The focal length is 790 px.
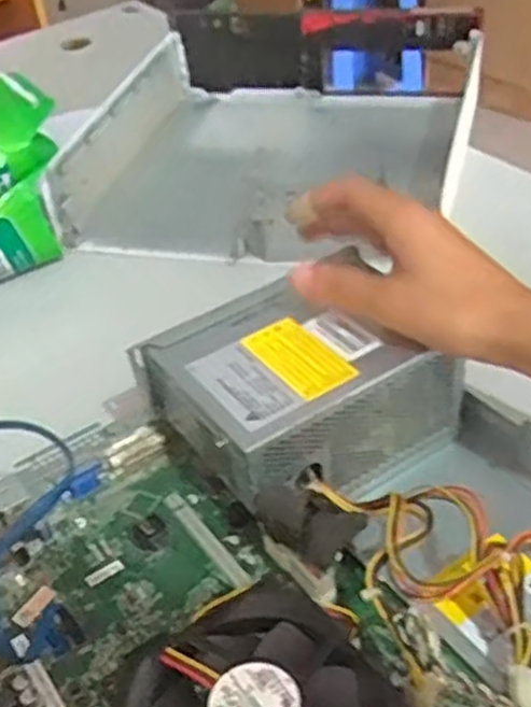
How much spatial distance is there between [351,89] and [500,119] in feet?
6.487

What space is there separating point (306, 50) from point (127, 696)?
0.759 meters

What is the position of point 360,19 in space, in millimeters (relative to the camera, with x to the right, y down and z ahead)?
(96, -335, 856)

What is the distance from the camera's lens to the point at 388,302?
424 millimetres

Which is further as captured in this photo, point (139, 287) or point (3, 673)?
point (139, 287)

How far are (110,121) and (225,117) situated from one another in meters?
0.187

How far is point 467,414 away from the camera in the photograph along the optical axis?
498mm

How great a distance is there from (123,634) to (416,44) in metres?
0.691

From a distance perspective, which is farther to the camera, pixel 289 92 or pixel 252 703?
pixel 289 92

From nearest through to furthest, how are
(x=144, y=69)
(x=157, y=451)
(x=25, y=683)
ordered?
1. (x=25, y=683)
2. (x=157, y=451)
3. (x=144, y=69)

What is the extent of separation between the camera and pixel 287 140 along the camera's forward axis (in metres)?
0.932

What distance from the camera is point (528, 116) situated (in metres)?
2.659

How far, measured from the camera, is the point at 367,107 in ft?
2.897

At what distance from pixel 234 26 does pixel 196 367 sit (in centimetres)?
60.6

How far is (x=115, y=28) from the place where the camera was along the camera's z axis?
1177mm

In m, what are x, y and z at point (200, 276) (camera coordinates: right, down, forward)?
(-0.056, -0.065, 0.701)

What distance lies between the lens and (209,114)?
955mm

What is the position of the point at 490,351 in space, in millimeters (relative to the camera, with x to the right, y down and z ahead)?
(113, 0, 402)

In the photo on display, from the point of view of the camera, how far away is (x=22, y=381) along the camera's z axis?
30.33 inches

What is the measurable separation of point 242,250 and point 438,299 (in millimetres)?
303

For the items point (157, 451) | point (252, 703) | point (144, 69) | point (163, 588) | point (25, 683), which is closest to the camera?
point (252, 703)

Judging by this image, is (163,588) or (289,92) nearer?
(163,588)

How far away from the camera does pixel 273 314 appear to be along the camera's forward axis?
469 mm
